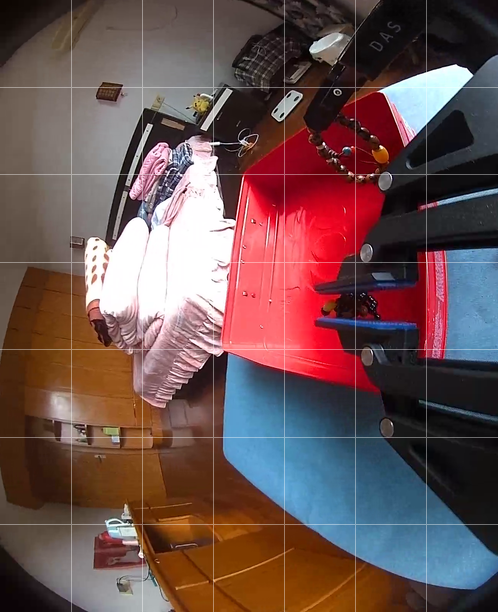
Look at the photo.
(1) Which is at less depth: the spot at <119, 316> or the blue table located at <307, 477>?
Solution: the blue table located at <307, 477>
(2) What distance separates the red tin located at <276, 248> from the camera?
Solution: 12.7 in
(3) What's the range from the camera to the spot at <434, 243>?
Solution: 1.8 in
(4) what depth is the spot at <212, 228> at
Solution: 41.7 in
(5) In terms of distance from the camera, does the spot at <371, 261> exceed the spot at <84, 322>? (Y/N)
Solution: N
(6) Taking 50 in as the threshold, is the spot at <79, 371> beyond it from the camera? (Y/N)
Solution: Y
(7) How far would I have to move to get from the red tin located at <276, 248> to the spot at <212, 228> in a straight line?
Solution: 32.6 in
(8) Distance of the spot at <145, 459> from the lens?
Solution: 103.1 in
